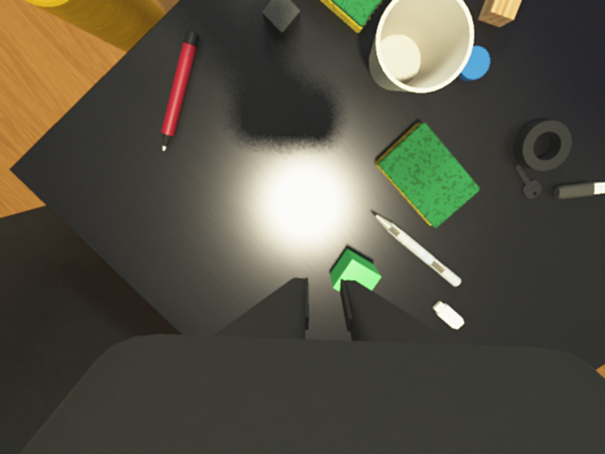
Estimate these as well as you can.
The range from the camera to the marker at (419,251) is 43.4 centimetres.
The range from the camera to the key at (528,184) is 42.7 centimetres.
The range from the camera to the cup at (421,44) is 37.7 centimetres.
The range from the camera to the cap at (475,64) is 38.4 centimetres.
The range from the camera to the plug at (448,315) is 46.0 centimetres.
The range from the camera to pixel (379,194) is 42.8 centimetres.
